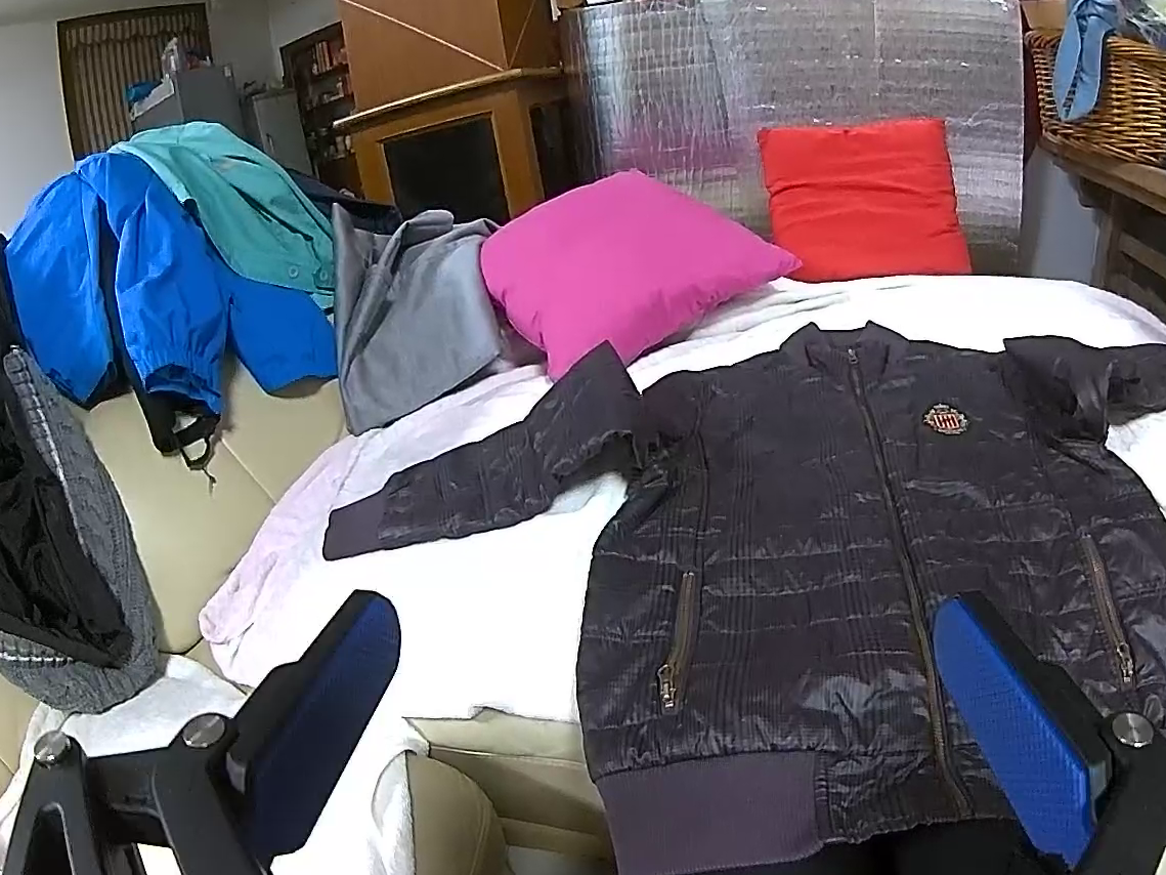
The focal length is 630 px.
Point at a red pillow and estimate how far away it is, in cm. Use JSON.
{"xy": [865, 199], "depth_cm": 113.0}
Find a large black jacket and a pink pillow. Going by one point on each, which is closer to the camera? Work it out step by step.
Large black jacket: pixel (763, 707), depth ≈ 34.9 cm
Pink pillow: pixel (620, 258), depth ≈ 86.0 cm
Compare the depths: 34.9 < 86.0
Answer: large black jacket
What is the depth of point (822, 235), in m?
1.128
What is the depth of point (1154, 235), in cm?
100.8
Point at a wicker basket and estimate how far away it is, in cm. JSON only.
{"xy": [1150, 87], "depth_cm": 66.7}
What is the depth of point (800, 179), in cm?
118.8
